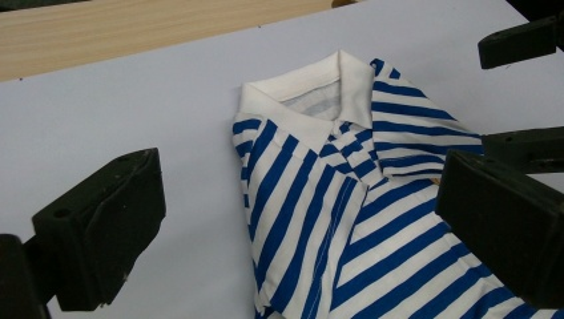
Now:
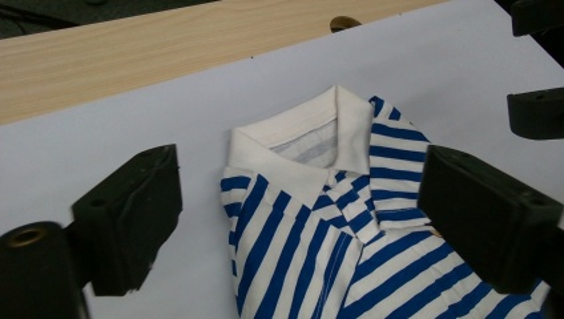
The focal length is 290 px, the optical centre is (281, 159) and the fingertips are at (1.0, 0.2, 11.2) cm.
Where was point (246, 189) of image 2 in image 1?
[257, 130]
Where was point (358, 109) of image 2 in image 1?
[360, 72]
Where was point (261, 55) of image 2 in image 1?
[268, 25]
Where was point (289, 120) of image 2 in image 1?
[296, 78]
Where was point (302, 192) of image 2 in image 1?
[309, 139]
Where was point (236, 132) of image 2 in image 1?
[247, 86]
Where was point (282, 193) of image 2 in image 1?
[290, 137]
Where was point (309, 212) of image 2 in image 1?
[315, 156]
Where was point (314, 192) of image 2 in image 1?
[320, 140]
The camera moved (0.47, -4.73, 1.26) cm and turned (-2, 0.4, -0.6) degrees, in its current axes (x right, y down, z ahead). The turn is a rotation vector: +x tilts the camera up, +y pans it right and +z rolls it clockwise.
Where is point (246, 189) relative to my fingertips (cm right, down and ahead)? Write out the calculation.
Same point in image 1: (257, 130)
Lens distortion: small
With the camera's turn undone = (257, 130) rotated by (2, -0.4, 0.6) degrees = (255, 119)
Disparity in y = 119 − 189 = -70 px
Pixels from centre = 119 − 159 = -40 px
Depth = (focal length × move down − pixels from centre × move ahead) / disparity = (290 × (-4.73) − (-40) × 1.26) / (-70) = (-1371.7 − (-50.4)) / (-70) = -1321.3 / (-70) = 18.9 cm
Right of the camera = (x − centre x) × depth / focal length = (246 − 281) × 18.9 / 290 = -2.3 cm
Down from the camera = (y − centre y) × depth / focal length = (189 − 159) × 18.9 / 290 = 2.0 cm
From the fingertips = (right, down, depth) − fingertips = (-2.3, 2.0, 18.9) − (1.0, 0.2, 11.2) = (-3.3, 1.8, 7.7) cm
If I closed now, would that point be between the fingertips? no
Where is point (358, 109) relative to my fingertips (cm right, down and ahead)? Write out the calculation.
Same point in image 1: (360, 72)
Lens distortion: small
With the camera's turn undone = (360, 72) rotated by (2, -0.4, 0.6) degrees = (360, 62)
Disparity in y = 62 − 109 = -47 px
Pixels from centre = 62 − 159 = -97 px
Depth = (focal length × move down − pixels from centre × move ahead) / disparity = (290 × (-4.73) − (-97) × 1.26) / (-47) = (-1371.7 − (-122.22)) / (-47) = -1249.48 / (-47) = 26.6 cm
Right of the camera = (x − centre x) × depth / focal length = (358 − 281) × 26.6 / 290 = 7.1 cm
Down from the camera = (y − centre y) × depth / focal length = (109 − 159) × 26.6 / 290 = -4.6 cm
From the fingertips = (right, down, depth) − fingertips = (7.1, -4.6, 26.6) − (1.0, 0.2, 11.2) = (6.1, -4.8, 15.4) cm
If I closed now, would that point be between the fingertips? no
